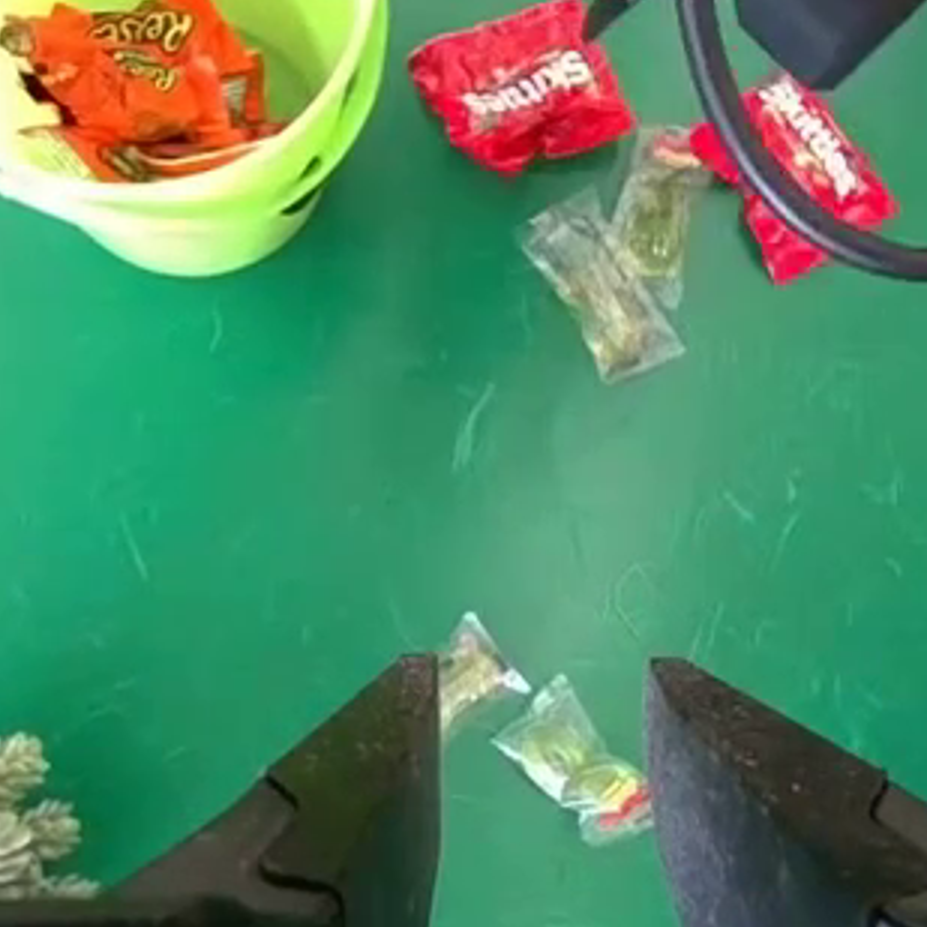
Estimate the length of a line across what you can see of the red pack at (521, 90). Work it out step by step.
Physical size ~ 7.7 cm
Endpoints: (438, 118), (606, 62)
Apparent size = sqrt((606 - 438)**2 + (118 - 62)**2) = 177 px
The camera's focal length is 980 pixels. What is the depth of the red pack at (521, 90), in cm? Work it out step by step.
Depth = focal length * physical size / apparent size = 980 * 7.7 / 177 = 42.6 cm
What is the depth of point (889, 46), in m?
0.43
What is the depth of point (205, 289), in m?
0.39
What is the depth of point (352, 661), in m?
0.38
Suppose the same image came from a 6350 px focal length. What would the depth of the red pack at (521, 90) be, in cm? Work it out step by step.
Depth = focal length * physical size / apparent size = 6350 * 7.7 / 177 = 276.2 cm
